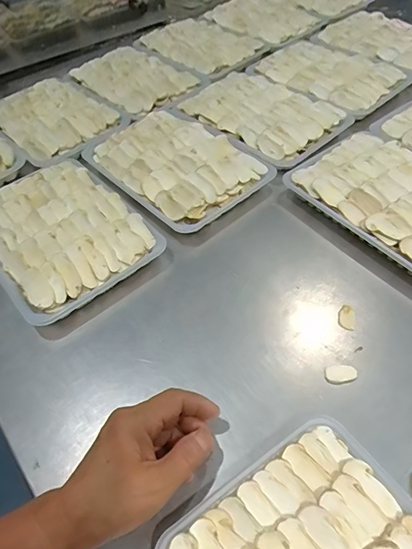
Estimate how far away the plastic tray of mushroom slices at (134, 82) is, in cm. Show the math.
Opposite edges: (69, 73), (199, 84)
Real span ≈ 23.0 cm
Span in the image = √((199 - 69)² + (84 - 73)²) = 130 px
Focal length ≈ 390 px
Depth = focal length × real span / span in the image = 390 × 23.0 / 130 = 69.0 cm
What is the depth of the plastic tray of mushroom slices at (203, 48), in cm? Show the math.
Opposite edges: (139, 38), (268, 49)
Real span ≈ 24.9 cm
Span in the image = √((268 - 139)² + (49 - 38)²) = 129 px
Depth = focal length × real span / span in the image = 390 × 24.9 / 129 = 75.3 cm
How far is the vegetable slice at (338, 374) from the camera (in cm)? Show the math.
Opposite edges: (324, 376), (357, 373)
Real span ≈ 3.0 cm
Span in the image = √((357 - 324)² + (376 - 373)²) = 33 px
Depth = focal length × real span / span in the image = 390 × 3.0 / 33 = 35.5 cm
